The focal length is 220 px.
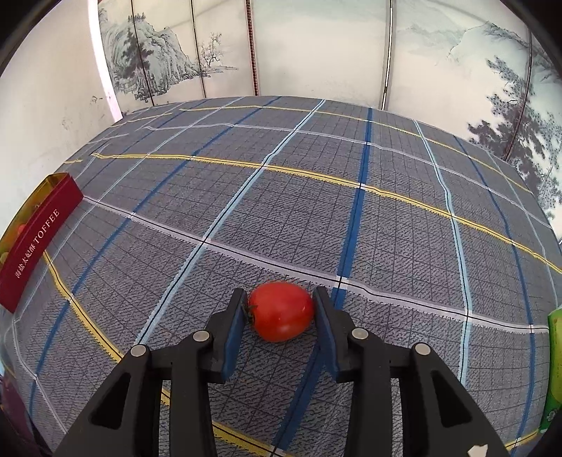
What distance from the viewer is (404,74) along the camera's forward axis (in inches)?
18.19

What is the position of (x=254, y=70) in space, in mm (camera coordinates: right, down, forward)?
(-97, -664, 658)

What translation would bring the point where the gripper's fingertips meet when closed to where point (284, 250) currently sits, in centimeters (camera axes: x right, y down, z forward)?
(0.2, -2.8, 2.4)

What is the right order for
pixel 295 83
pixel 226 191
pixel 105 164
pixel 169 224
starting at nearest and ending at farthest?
1. pixel 169 224
2. pixel 226 191
3. pixel 105 164
4. pixel 295 83

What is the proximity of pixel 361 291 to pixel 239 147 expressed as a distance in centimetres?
22.7

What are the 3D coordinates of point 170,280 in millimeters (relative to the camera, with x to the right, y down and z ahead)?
(-79, 30, 141)

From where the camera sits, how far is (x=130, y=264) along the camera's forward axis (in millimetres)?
151

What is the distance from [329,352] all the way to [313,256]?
0.081 metres

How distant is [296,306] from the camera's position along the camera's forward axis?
0.337 feet

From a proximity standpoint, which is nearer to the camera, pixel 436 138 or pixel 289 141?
pixel 289 141

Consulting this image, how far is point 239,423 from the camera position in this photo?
0.270ft

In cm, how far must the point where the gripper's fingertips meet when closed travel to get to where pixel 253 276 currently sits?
2.5

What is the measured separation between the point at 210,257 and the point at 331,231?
9.2 cm

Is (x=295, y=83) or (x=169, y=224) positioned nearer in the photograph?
(x=169, y=224)

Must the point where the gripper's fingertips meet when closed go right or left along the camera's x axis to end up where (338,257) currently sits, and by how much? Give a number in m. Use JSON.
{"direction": "right", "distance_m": 0.040}

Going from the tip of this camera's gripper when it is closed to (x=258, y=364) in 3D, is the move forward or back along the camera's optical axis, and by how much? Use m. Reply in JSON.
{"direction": "back", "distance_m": 0.024}

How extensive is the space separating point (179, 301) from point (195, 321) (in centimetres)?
2.0

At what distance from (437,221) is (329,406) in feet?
0.584

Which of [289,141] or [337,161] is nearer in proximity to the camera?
[337,161]

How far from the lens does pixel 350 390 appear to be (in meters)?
0.091

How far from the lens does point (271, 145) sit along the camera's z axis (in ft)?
0.846

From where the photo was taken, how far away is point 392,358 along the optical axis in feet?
0.214

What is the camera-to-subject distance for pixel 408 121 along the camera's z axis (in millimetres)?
346

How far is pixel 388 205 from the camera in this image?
18.0 cm

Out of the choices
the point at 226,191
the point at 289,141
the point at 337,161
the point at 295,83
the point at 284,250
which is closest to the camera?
the point at 284,250

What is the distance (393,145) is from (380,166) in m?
0.081

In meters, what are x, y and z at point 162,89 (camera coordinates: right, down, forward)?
(-0.778, -0.993, 1.021)
